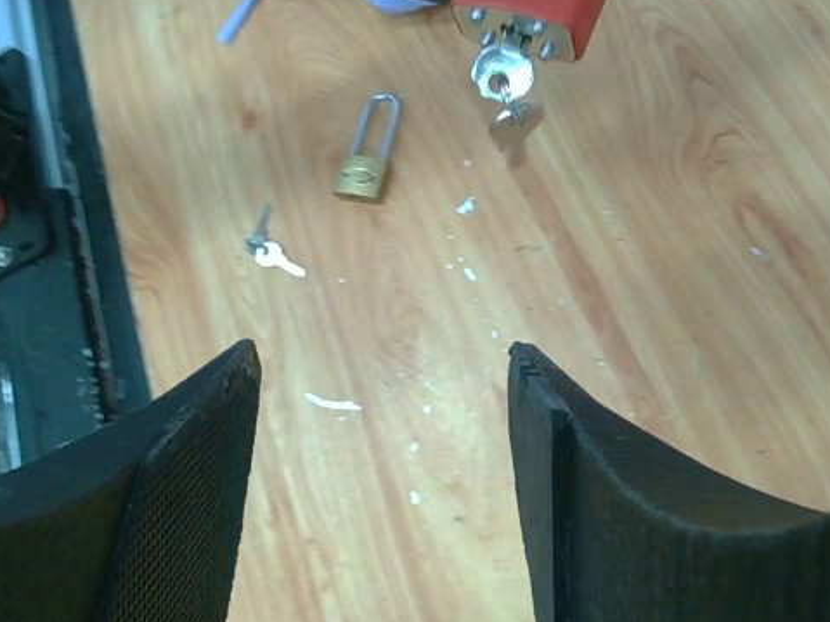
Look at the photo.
### If the gripper were to line up with the key @ (x=272, y=259), would it shift left or right?
left

### how far left-right is the brass padlock relative to the hand
left: 2.6 cm

### From the tips of the fingers, how far forward along the approach axis is the brass padlock?
25.9 cm

### How deep is the key @ (x=272, y=259) relative to the fingertips, in the gripper's pointing direction?
22.4 cm

